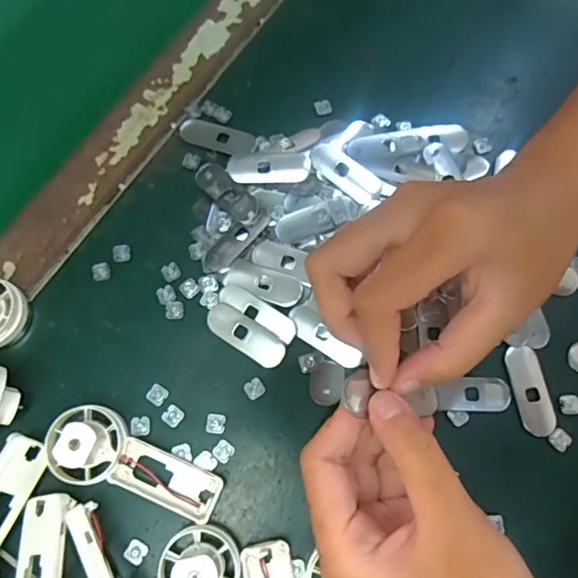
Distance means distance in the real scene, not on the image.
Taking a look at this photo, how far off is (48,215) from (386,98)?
229mm

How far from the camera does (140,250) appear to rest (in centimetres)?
31.6

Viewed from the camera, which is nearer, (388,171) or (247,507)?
(247,507)

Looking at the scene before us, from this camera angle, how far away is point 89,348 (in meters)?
0.301

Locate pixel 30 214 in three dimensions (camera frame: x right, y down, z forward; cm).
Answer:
(-15.9, -4.6, 32.1)

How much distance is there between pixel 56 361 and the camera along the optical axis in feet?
0.975

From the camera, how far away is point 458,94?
1.152 feet

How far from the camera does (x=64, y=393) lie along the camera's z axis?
0.291m

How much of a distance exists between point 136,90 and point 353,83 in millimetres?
145

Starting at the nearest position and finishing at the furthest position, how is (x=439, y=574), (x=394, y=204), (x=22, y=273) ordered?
(x=439, y=574)
(x=394, y=204)
(x=22, y=273)

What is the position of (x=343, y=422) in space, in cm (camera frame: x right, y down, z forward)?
(2.2, 5.5, 21.4)

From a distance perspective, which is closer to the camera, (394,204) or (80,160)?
(394,204)

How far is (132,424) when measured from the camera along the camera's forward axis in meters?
0.286

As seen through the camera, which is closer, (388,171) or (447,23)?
(388,171)

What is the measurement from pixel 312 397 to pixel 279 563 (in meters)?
0.086

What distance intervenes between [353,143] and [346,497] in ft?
0.703

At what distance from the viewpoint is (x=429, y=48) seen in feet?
1.171

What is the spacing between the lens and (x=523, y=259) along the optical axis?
20.4cm

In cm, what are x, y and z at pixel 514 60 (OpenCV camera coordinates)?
(15.2, -15.4, 35.3)

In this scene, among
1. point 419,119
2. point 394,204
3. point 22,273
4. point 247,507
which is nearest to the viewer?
point 394,204

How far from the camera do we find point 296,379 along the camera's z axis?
29.7 cm

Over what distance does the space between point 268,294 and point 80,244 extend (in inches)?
4.74
